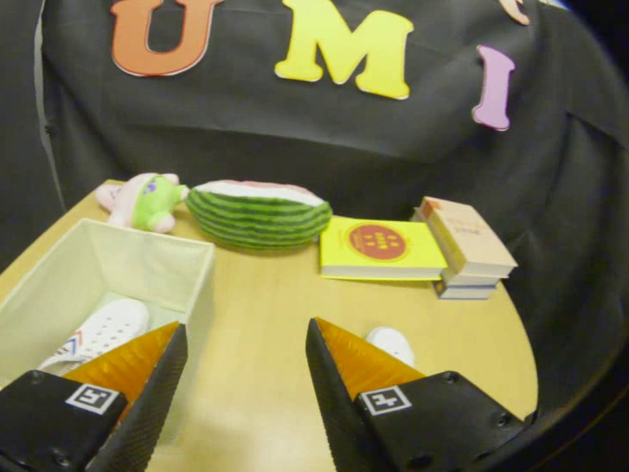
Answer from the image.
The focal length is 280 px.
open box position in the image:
(x=93, y=281)
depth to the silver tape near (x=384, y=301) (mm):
can't see any silver tape
